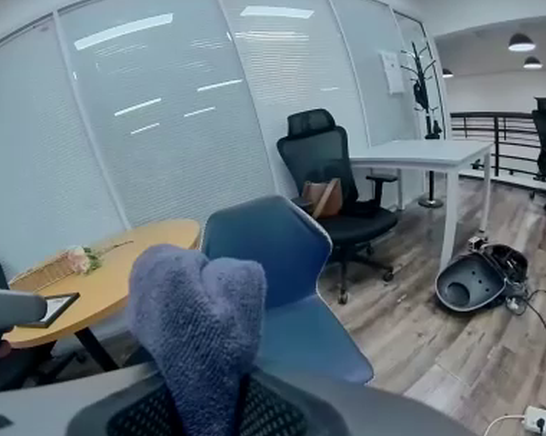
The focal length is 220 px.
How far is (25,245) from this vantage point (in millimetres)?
791

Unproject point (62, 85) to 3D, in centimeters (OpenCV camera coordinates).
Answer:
(-114.5, -84.4, 80.2)

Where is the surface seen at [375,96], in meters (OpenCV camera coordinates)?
(1.020, -1.159, 1.999)

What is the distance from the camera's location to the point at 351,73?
1.809 m

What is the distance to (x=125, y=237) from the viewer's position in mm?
964

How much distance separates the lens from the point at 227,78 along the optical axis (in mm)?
1299

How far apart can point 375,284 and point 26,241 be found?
226.7cm

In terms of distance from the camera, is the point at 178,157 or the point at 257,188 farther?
the point at 257,188

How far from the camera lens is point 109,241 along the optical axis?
0.954m

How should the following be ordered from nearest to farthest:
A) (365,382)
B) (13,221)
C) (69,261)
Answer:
(365,382) → (69,261) → (13,221)

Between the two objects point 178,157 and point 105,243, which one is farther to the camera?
point 178,157

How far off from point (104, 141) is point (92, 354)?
3.900ft

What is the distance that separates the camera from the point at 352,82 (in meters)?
1.829

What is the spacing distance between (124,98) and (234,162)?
798 mm

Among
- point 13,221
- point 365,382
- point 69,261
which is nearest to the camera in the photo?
point 365,382

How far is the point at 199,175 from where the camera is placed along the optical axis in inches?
51.78

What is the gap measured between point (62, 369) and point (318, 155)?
226.1 cm

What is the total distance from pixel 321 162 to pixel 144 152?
3.742 ft

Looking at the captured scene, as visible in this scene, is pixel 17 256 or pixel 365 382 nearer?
pixel 365 382

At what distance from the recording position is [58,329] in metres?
0.306

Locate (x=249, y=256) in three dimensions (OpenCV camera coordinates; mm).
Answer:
(-74, 122, 691)

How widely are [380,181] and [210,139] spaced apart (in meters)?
1.080

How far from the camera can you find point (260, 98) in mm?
1431
